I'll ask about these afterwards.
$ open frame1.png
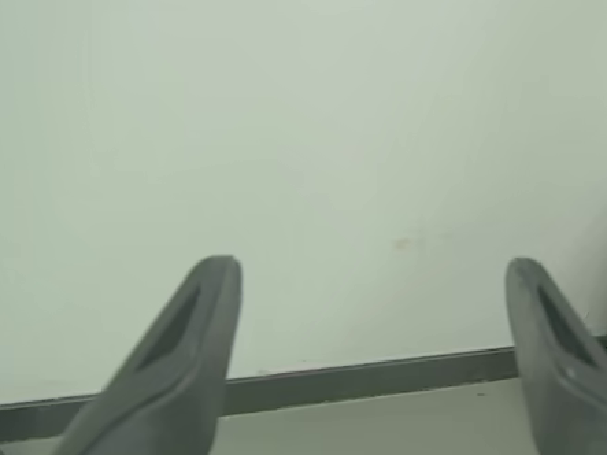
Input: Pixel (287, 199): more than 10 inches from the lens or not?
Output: yep
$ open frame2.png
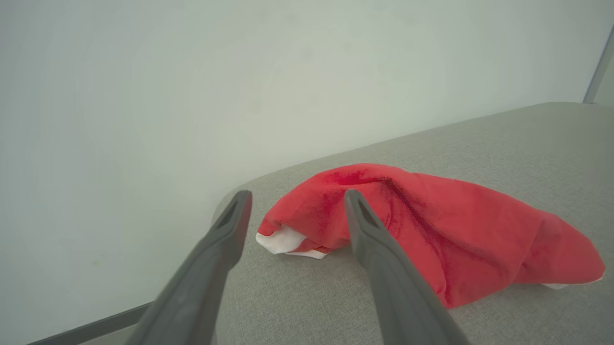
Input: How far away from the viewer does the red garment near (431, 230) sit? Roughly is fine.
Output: ~7 inches
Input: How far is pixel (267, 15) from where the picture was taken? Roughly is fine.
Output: ~14 inches
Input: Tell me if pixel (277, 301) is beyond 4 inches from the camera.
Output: yep
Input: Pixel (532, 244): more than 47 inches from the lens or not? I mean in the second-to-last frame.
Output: nope
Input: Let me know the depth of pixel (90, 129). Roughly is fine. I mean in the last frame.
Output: ~14 inches
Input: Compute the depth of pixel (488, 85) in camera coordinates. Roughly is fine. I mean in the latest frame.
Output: ~22 inches
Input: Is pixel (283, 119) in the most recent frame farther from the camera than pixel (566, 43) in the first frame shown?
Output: nope
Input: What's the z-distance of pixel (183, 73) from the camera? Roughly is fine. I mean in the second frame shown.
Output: ~14 inches
